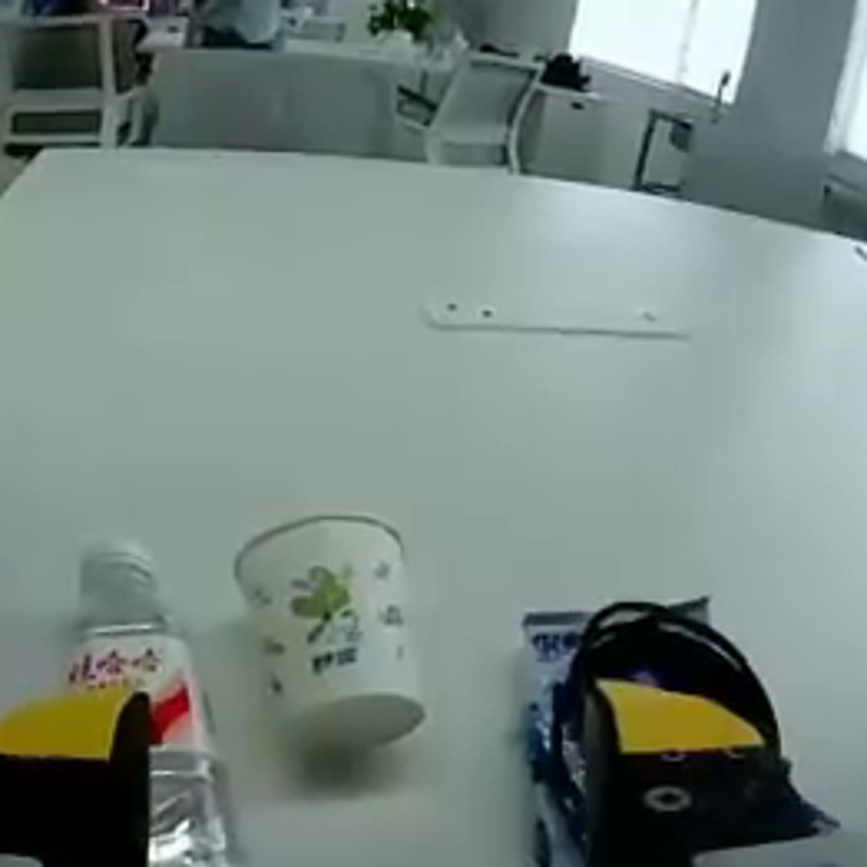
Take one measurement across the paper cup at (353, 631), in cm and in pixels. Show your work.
True size ≈ 5.8 cm
Edge pixels: (255, 646), (409, 624)
Size in the image = √((409 − 255)² + (646 − 624)²) = 156 px
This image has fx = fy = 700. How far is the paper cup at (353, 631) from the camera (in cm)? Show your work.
Depth = focal length × true size ÷ size in the image = 700 × 5.8 ÷ 156 = 26.0 cm
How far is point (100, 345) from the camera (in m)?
0.494
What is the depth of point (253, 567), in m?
0.270
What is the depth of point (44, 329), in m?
0.502
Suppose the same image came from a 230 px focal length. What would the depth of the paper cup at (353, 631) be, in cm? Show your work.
Depth = focal length × true size ÷ size in the image = 230 × 5.8 ÷ 156 = 8.6 cm
